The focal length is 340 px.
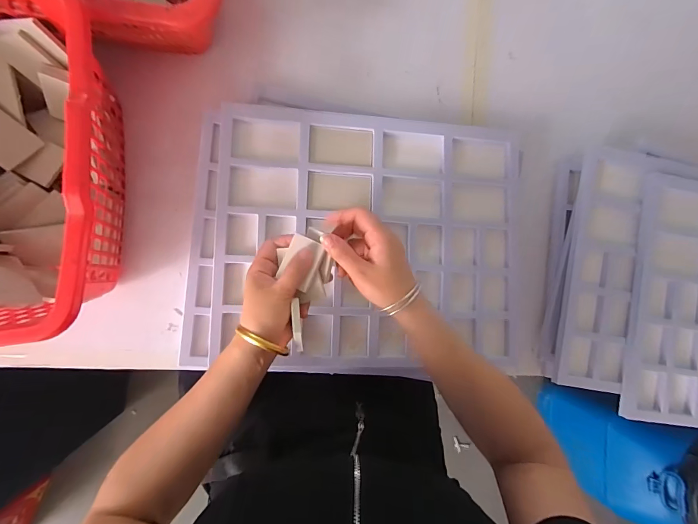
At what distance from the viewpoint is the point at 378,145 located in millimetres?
483

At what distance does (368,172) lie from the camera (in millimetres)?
480

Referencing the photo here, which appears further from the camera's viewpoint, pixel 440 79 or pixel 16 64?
pixel 440 79

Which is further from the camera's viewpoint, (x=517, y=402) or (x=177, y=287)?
(x=177, y=287)

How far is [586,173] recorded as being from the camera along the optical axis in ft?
1.64

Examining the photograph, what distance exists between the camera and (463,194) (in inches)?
19.38

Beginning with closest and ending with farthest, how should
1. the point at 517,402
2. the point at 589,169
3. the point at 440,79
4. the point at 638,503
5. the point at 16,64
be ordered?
the point at 517,402 → the point at 16,64 → the point at 589,169 → the point at 440,79 → the point at 638,503

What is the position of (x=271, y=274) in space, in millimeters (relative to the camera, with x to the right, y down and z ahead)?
(-85, 13, 373)

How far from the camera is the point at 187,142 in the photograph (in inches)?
19.92

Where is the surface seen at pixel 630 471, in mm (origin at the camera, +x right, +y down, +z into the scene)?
(741, 552, 899)

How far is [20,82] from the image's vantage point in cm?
41.0

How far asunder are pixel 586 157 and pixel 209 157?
0.54 meters

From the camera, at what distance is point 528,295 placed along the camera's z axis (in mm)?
551

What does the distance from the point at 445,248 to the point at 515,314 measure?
0.14m

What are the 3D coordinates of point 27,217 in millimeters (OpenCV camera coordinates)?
(-413, -57, 439)

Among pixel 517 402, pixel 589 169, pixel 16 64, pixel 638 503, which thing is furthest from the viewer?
pixel 638 503

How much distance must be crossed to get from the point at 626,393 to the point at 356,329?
38.3cm

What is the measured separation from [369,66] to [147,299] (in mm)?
483

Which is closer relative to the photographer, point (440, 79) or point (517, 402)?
point (517, 402)

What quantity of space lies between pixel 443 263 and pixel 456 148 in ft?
0.55

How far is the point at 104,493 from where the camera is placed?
31.8cm

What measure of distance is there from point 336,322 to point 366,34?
1.449 feet

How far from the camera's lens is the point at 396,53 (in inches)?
21.09
